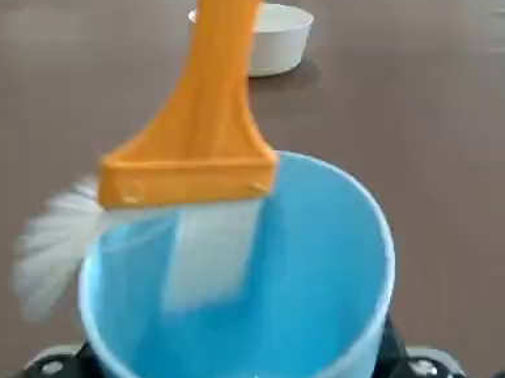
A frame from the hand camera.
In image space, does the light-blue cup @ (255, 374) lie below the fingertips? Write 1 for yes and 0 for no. 1.
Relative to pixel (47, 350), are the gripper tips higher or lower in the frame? The gripper tips are higher in the frame.
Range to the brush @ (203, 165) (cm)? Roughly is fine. It's about 11 cm away.
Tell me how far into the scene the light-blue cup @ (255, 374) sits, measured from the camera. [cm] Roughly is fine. Maybe 17 cm.
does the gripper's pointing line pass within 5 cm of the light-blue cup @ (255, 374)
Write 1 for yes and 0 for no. 1
